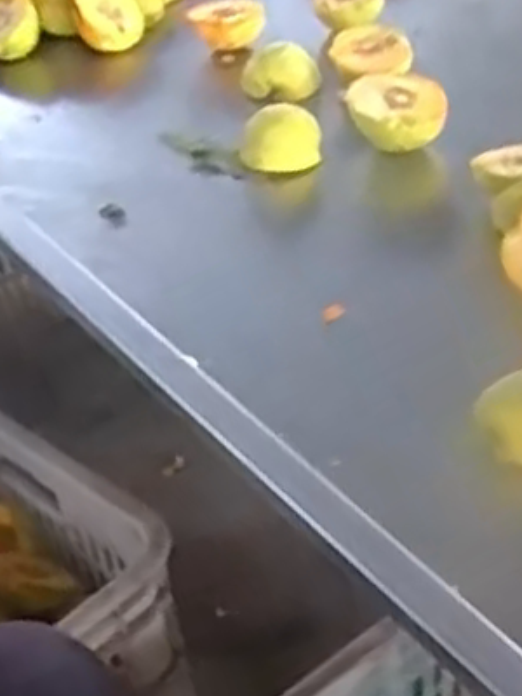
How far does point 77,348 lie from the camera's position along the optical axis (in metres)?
1.450

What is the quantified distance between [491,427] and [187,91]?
47.3cm

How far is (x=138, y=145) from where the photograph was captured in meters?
0.887

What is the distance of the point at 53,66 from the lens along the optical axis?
1063mm

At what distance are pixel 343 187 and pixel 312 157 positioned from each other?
38 millimetres

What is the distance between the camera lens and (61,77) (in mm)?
1060

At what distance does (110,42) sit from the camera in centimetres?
101.3

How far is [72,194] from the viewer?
84.8 cm

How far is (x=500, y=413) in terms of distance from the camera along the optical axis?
1.893 feet

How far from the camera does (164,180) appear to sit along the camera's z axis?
84.4 cm

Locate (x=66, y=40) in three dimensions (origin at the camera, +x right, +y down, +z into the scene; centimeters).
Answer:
(-17.3, -27.3, 106.2)

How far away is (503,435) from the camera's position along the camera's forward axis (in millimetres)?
573

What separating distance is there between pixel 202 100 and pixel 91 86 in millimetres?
177

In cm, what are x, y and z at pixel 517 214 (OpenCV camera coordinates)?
(15.7, -8.0, 68.1)

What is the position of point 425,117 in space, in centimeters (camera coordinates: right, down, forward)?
(12.0, -16.4, 81.9)
